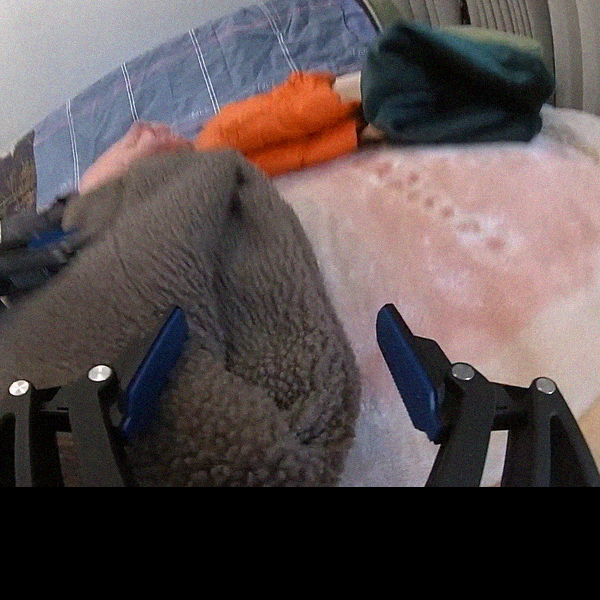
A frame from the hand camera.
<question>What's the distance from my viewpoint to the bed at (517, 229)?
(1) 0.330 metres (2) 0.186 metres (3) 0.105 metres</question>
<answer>(2) 0.186 metres</answer>
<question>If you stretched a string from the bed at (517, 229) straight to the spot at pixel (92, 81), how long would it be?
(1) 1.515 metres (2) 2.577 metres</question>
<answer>(1) 1.515 metres</answer>
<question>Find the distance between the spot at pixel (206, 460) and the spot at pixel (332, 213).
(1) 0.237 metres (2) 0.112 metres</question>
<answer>(1) 0.237 metres</answer>
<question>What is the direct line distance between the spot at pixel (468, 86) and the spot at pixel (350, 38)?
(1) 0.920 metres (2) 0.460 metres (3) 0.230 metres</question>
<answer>(1) 0.920 metres</answer>
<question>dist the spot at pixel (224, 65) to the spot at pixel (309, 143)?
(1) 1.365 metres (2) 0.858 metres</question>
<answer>(2) 0.858 metres</answer>
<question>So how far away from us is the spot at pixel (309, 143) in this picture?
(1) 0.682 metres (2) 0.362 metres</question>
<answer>(2) 0.362 metres</answer>
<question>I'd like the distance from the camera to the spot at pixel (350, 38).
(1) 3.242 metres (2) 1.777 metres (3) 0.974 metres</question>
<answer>(3) 0.974 metres</answer>
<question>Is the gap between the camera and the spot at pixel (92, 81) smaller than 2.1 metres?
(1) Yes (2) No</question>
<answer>(1) Yes</answer>
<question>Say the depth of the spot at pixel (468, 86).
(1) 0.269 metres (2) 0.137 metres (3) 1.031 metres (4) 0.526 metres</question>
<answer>(1) 0.269 metres</answer>
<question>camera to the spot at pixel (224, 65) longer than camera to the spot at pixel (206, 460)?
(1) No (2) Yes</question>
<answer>(2) Yes</answer>
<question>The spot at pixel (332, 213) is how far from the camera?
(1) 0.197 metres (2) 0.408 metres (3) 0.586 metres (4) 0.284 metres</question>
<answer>(4) 0.284 metres</answer>
